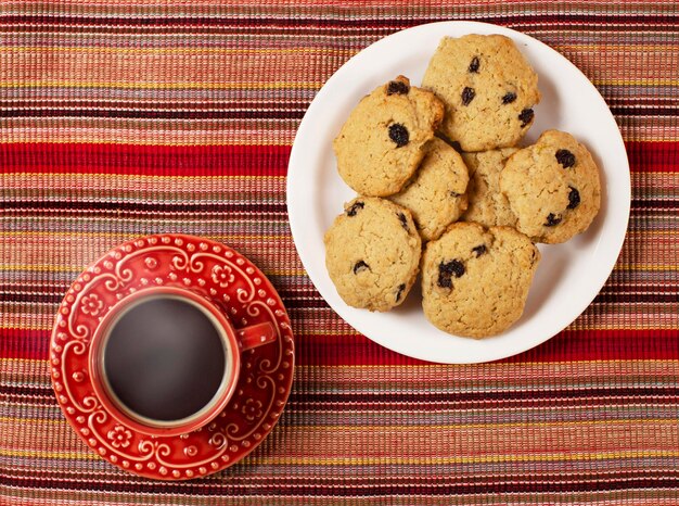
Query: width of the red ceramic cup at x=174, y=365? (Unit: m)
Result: Probably around 0.086 metres.
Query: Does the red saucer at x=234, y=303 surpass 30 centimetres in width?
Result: no
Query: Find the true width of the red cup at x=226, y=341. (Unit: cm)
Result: Looks like 8.5 centimetres.
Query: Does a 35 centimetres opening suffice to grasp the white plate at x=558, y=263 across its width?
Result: yes
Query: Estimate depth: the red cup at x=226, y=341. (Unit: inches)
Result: The camera is 24.6 inches from the red cup at x=226, y=341.
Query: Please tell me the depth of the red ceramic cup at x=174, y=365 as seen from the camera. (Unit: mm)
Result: The red ceramic cup at x=174, y=365 sits about 622 millimetres away.
